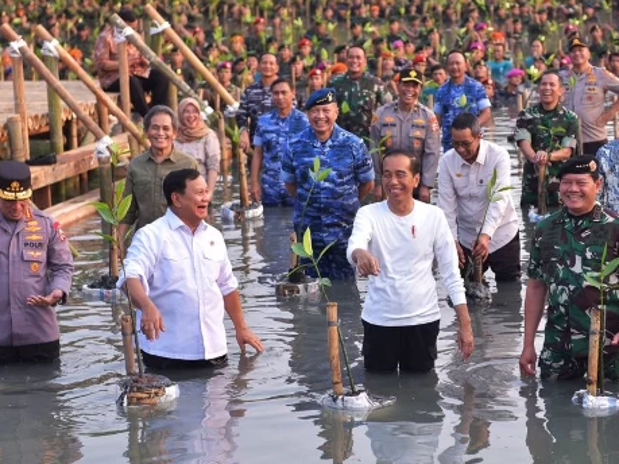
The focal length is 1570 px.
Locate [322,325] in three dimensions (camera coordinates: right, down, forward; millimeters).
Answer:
(96, 664, 11095)

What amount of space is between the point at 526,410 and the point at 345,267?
4.01 metres

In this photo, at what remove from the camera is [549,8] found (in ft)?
141

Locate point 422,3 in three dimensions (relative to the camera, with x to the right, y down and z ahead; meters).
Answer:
(3.17, -6.40, 43.80)

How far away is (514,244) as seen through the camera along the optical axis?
1212 cm

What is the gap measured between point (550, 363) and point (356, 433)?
4.30ft

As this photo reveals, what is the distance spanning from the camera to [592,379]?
8415mm

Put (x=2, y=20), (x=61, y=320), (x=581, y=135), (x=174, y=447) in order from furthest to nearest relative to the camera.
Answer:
(x=2, y=20) > (x=581, y=135) > (x=61, y=320) > (x=174, y=447)

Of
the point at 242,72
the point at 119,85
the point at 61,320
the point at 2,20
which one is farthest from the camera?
the point at 2,20

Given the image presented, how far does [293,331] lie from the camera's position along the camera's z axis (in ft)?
36.0

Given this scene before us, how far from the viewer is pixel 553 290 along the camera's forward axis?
8.73 m

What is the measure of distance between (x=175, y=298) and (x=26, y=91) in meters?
12.9

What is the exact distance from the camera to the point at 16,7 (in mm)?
40290

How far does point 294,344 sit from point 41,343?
5.73 ft

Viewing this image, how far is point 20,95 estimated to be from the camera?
17376mm

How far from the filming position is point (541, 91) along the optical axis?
578 inches

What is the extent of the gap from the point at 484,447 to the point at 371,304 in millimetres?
1311

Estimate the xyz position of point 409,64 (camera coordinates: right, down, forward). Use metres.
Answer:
(1.68, -2.83, 26.38)

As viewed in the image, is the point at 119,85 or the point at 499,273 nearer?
the point at 499,273

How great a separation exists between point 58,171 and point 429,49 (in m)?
14.6

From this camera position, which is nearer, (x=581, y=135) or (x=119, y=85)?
(x=581, y=135)

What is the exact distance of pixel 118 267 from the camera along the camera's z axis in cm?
1262

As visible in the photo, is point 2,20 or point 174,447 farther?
point 2,20
